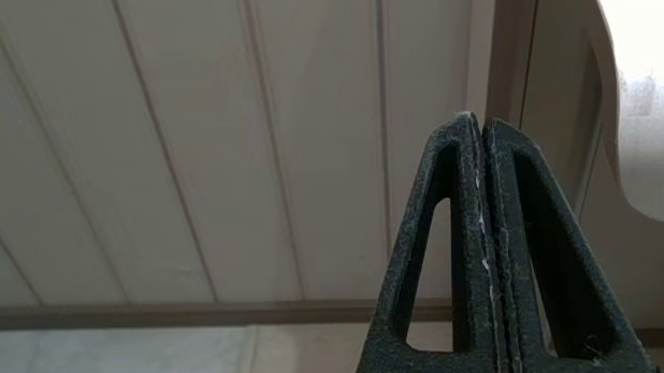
Question: How far away does the surface at [614, 27] sit from the point where this was shot, in centimetres?
Answer: roughly 26.6 centimeters

Question: Of the two, the surface at [117, 114] and the surface at [263, 296], which is closest to the camera?
Answer: the surface at [117, 114]

Question: Which is closer: the surface at [99, 316], the surface at [184, 159]?
Answer: the surface at [184, 159]

Question: What's the 3D distance the surface at [77, 110] to the surface at [263, 296], in centimetres?
Answer: roughly 39.8 centimeters

Question: The surface at [77, 110] — depth, in centimetres?
Answer: roughly 76.9 centimeters

